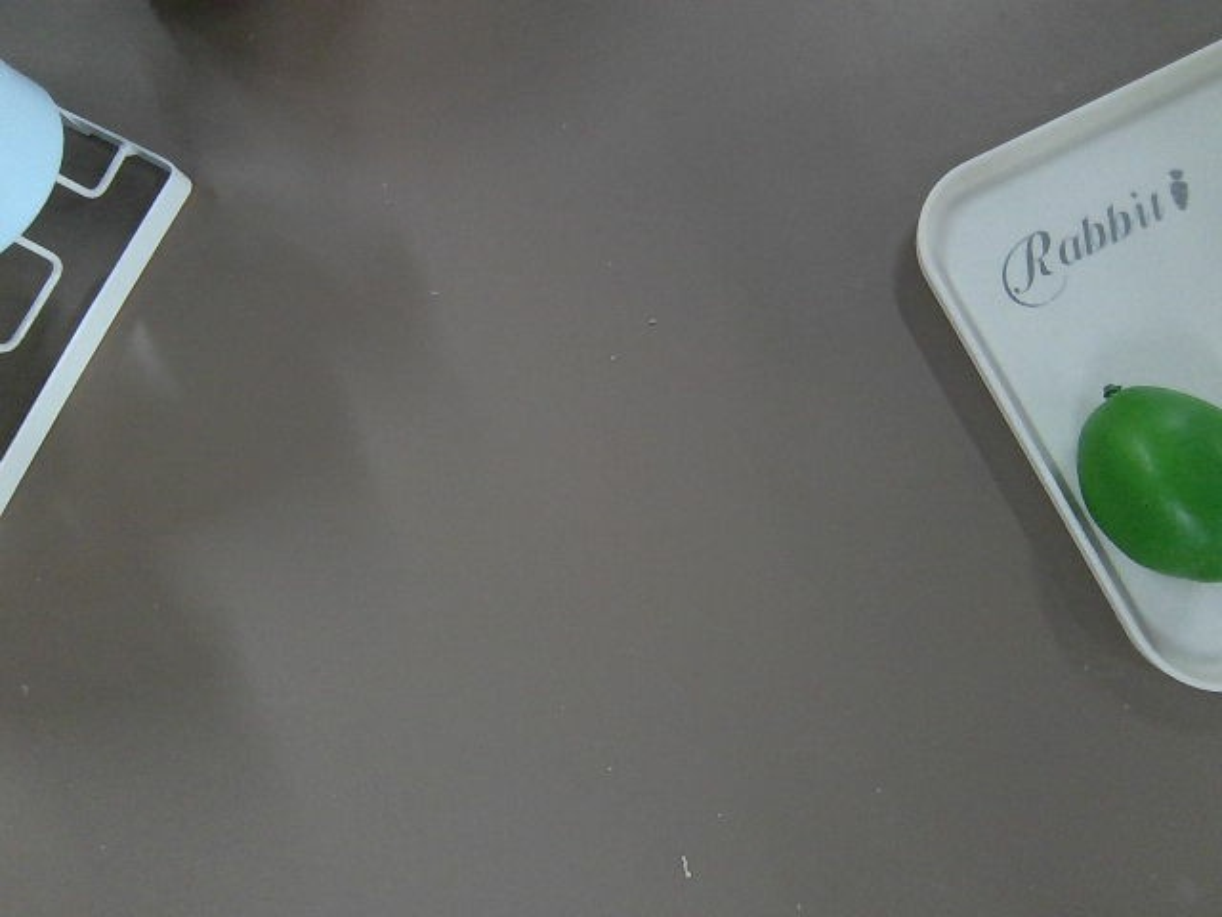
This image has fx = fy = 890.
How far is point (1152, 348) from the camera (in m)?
0.344
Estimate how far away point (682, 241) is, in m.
0.362
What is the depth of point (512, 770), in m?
0.334
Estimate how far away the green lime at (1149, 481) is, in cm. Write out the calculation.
Real size ≈ 6.3 cm
Edges: (1149, 386), (1149, 568)
Apparent size = 568 - 386 = 182 px
Depth = focal length * real size / apparent size = 890 * 6.3 / 182 = 30.8 cm
